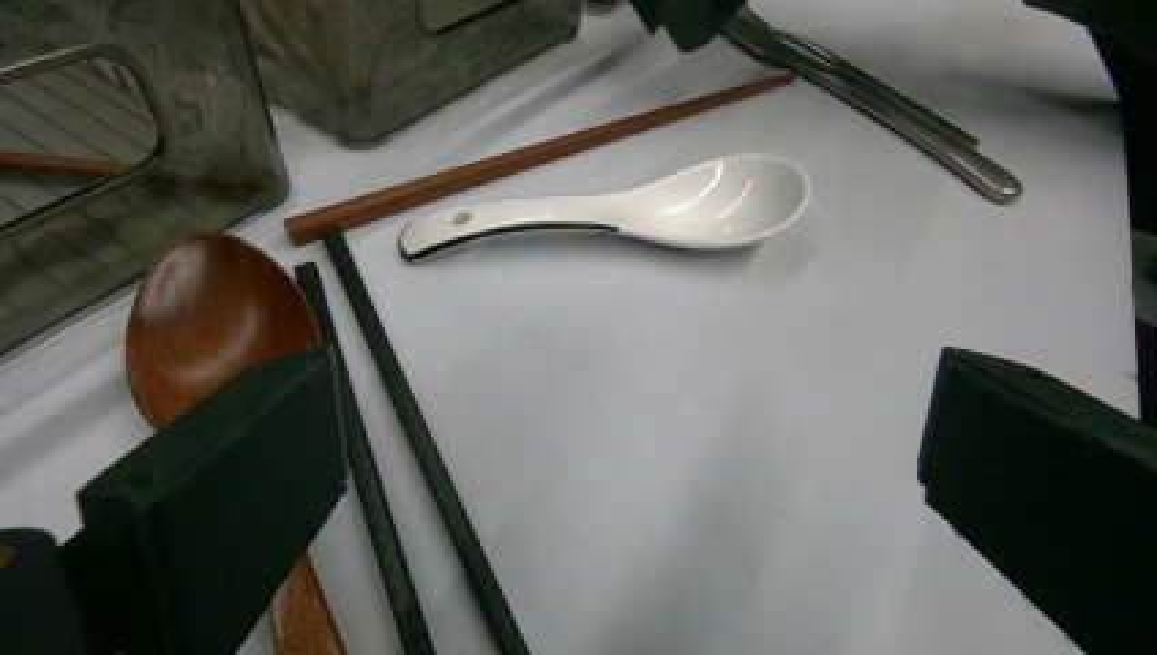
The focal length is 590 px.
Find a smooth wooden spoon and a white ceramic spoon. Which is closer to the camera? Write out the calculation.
Smooth wooden spoon: at (219, 317), depth ≈ 14.7 cm
White ceramic spoon: at (729, 200), depth ≈ 20.7 cm
Depths: 14.7 < 20.7
Closer: smooth wooden spoon
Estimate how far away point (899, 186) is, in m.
0.25
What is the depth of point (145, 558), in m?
0.05
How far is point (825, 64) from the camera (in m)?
0.30
